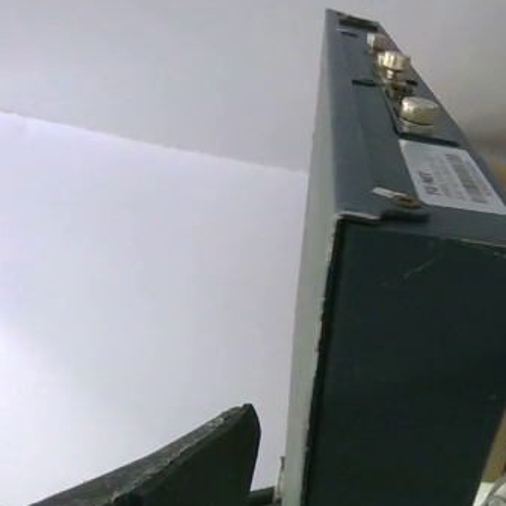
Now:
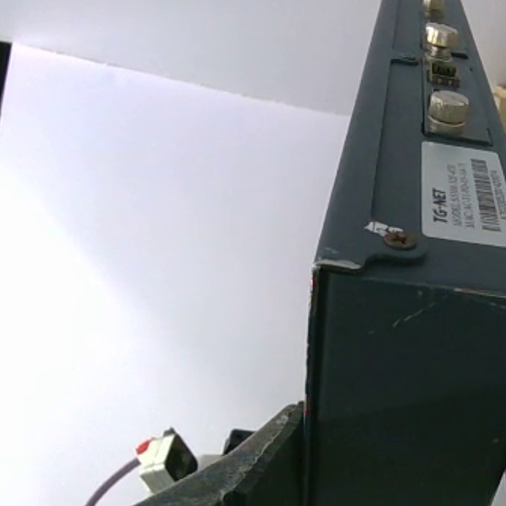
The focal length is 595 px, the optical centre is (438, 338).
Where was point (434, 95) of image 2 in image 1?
[404, 101]
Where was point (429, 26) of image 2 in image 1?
[382, 54]
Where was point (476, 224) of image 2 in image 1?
[465, 197]
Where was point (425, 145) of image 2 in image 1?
[401, 142]
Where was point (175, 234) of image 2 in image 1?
[94, 287]
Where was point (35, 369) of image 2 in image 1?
out of view
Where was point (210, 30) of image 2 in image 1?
[133, 81]
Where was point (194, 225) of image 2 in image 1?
[114, 277]
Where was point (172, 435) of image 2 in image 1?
hidden
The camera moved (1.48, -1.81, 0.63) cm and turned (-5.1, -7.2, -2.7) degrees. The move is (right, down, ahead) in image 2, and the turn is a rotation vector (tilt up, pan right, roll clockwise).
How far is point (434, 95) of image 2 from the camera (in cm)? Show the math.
Match in image 1: (404, 101)
Lens distortion: small
With the camera's turn undone = (404, 101) rotated by (5.1, 7.2, 2.7) degrees = (492, 37)
Shift in x = 492 - 434 = 58 px
Pixels from centre = 492 - 438 = 54 px
Depth = (focal length × move right - pixels from centre × move ahead) / shift = (595 × 1.48 - 54 × 0.63) / 58 = (880.6 - 34.02) / 58 = 846.58 / 58 = 14.6 cm
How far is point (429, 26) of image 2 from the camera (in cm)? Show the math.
Match in image 1: (382, 54)
Lens distortion: small
With the camera's turn undone = (382, 54) rotated by (5.1, 7.2, 2.7) degrees = (471, -14)
Shift in x = 471 - 429 = 42 px
Pixels from centre = 471 - 438 = 33 px
Depth = (focal length × move right - pixels from centre × move ahead) / shift = (595 × 1.48 - 33 × 0.63) / 42 = (880.6 - 20.79) / 42 = 859.81 / 42 = 20.5 cm
